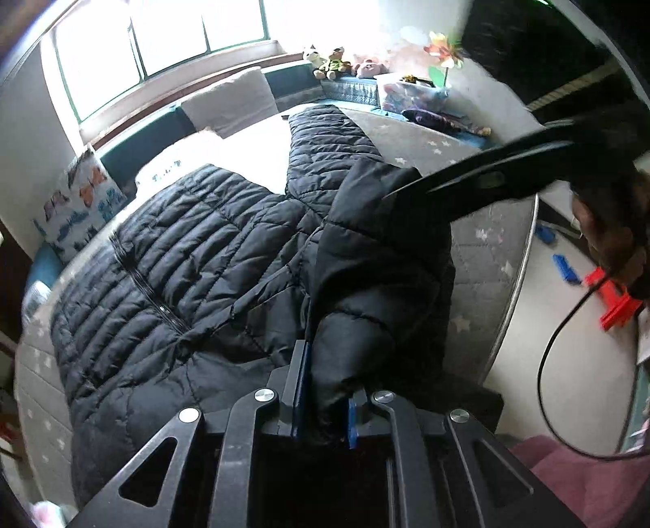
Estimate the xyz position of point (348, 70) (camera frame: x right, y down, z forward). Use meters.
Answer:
(0.193, -1.842, 1.635)

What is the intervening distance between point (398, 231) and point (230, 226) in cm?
26.5

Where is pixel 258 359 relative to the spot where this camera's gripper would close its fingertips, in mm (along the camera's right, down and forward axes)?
(-61, 37, 79)

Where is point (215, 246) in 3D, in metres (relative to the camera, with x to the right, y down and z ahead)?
(-0.142, -0.040, 0.293)

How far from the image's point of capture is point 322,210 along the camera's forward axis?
29.8 centimetres

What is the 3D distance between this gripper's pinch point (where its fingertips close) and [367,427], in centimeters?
6.5

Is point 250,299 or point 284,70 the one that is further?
point 284,70

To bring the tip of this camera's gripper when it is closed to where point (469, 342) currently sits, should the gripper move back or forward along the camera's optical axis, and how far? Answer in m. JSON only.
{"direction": "forward", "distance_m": 0.089}

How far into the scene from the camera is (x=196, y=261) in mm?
284

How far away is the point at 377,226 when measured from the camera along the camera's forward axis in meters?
0.116

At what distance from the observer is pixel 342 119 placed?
498mm

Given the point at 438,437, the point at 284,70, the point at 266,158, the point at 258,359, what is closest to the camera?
the point at 438,437

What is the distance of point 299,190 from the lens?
1.081ft

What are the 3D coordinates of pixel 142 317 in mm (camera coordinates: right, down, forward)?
(-228, 47, 245)

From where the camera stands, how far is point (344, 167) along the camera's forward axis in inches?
13.29

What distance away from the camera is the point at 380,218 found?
0.115 meters

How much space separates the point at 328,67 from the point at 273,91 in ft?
1.976

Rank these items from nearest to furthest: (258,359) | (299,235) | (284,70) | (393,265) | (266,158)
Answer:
(393,265) < (258,359) < (299,235) < (266,158) < (284,70)

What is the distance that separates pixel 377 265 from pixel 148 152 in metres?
1.926

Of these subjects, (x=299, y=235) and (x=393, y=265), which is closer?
(x=393, y=265)

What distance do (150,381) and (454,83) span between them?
1.863 metres

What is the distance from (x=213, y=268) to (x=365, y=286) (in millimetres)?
216

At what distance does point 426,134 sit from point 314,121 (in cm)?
26.8

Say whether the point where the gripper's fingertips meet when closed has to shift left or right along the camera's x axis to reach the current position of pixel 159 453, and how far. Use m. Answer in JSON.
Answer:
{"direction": "left", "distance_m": 0.046}

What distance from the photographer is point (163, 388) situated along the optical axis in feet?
0.619

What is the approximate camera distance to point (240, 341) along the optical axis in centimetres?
21.6

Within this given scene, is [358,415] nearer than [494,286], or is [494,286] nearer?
[358,415]
